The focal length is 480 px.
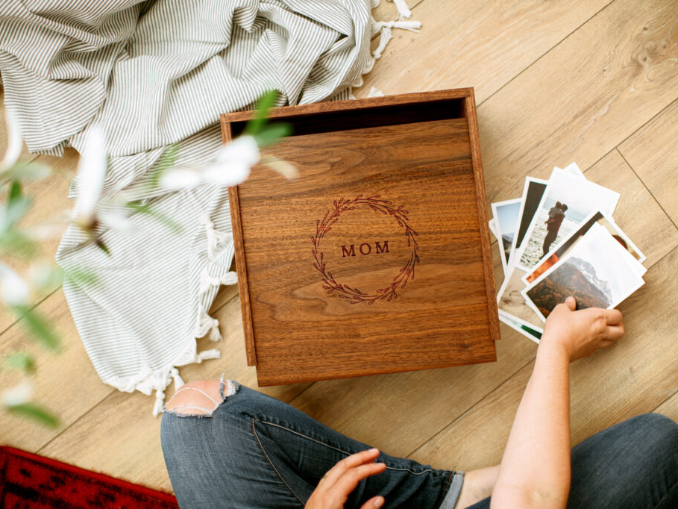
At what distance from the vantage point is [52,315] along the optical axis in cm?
107

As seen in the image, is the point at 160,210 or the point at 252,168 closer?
the point at 252,168

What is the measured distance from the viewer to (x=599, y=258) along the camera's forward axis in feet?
3.21

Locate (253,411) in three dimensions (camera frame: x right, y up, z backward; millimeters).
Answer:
(-161, -295, -908)

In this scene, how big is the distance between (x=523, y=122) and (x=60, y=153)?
984 mm

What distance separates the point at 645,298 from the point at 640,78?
1.54ft

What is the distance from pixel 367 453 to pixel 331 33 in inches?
31.6

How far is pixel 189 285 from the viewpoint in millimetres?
1039

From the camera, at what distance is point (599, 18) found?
1020 mm

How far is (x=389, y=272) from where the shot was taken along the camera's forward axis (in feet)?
2.76

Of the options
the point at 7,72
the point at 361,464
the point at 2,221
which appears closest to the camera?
the point at 2,221

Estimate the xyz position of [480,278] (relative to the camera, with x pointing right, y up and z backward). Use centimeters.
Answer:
(25, -4, -84)

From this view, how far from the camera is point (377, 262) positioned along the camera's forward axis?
84 cm

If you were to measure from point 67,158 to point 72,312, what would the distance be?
13.1 inches

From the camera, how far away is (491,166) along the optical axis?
1.03m

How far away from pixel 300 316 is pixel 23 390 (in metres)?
0.57

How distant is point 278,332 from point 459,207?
0.39m

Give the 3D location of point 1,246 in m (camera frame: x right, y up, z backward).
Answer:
(-0.18, 0.00, -0.26)

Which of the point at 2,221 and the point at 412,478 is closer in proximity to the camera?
the point at 2,221

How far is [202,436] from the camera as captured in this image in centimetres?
90

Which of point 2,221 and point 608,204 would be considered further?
point 608,204

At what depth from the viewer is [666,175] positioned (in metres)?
1.01

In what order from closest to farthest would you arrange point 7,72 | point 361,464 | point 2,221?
point 2,221
point 361,464
point 7,72
